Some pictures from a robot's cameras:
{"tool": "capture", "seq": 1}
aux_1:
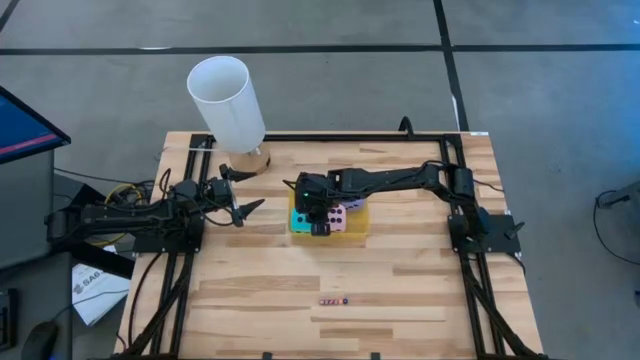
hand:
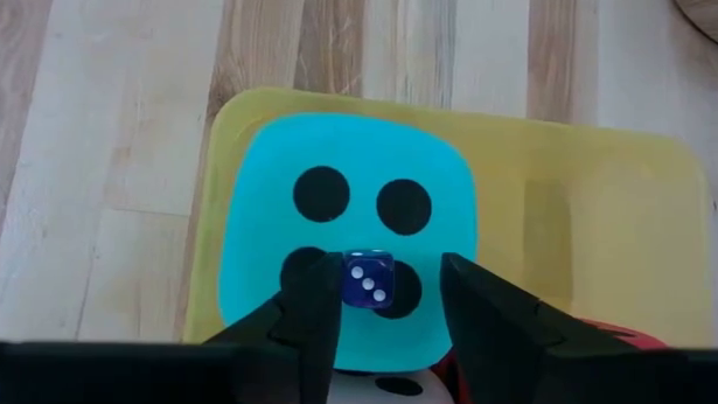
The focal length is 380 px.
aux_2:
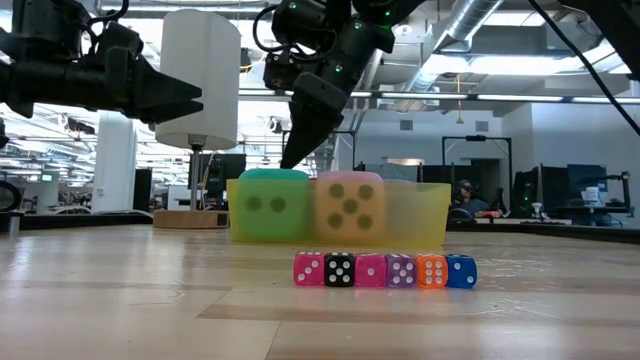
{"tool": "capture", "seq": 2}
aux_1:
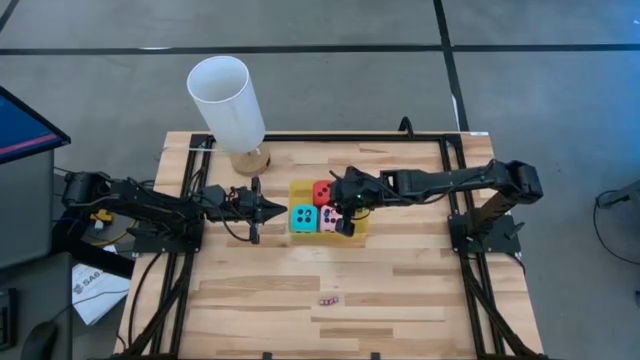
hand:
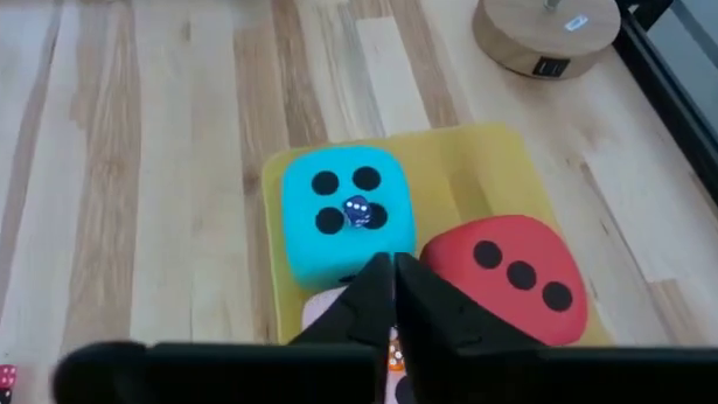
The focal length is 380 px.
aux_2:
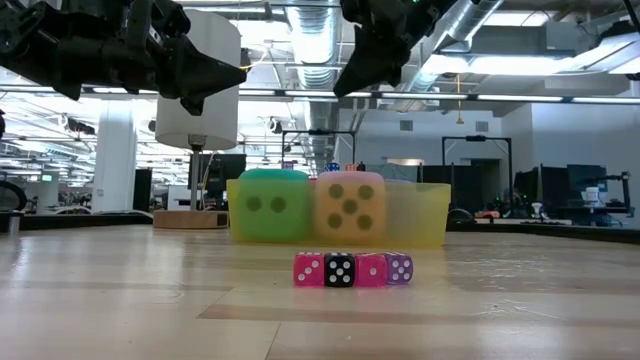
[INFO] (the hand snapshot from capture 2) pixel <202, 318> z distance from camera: 27.9 cm
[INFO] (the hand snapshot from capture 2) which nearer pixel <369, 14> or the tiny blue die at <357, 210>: the tiny blue die at <357, 210>
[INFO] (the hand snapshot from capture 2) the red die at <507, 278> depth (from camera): 21.3 cm
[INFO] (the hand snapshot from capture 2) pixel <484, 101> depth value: 37.2 cm
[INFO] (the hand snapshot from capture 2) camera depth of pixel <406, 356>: 8.7 cm
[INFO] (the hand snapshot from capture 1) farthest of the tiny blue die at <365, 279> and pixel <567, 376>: the tiny blue die at <365, 279>
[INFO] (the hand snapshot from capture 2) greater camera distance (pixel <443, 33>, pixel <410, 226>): pixel <443, 33>
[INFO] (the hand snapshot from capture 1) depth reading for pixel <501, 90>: 21.5 cm
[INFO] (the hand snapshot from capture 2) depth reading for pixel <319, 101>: 36.7 cm
